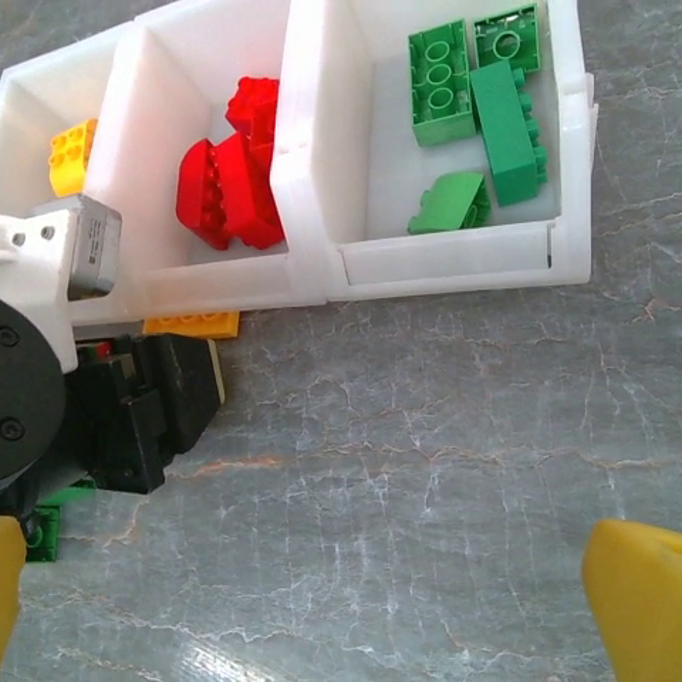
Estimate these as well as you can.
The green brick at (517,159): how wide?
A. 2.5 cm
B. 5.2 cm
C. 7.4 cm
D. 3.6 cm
A
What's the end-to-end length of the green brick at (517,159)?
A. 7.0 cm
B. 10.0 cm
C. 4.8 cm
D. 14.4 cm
A
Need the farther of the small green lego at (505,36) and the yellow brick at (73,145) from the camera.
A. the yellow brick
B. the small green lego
A
